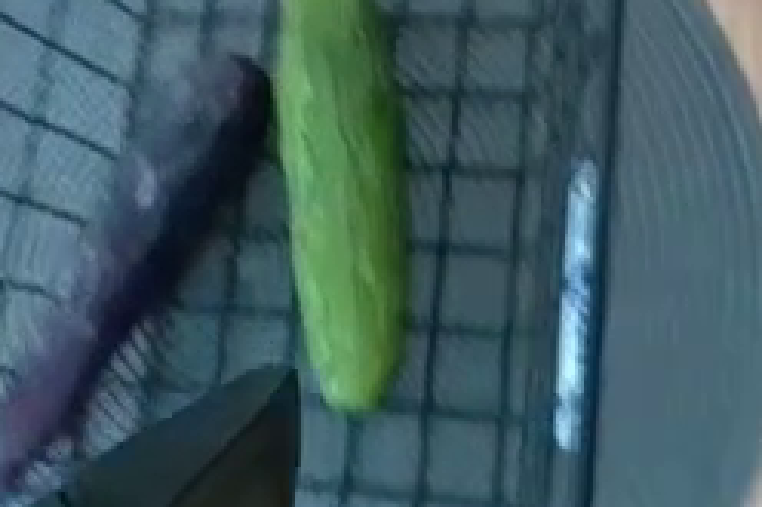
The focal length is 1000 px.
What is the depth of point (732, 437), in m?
0.317
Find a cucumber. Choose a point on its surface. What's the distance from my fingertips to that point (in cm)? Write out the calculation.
Where the fingertips would meet: pixel (566, 416), depth ≈ 11.0 cm
Cucumber: pixel (339, 127), depth ≈ 31.9 cm
Forward = object depth − fingertip depth = 31.9 − 11.0 = 20.9 cm
Right of the fingertips ≈ -5.3 cm
Down from the fingertips ≈ -5.6 cm
Distance = √(forward² + right² + down²) = √(20.9² + (-5.3)² + (-5.6)²) = 22.3 cm
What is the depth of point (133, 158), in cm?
34.0
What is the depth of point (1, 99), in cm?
38.5
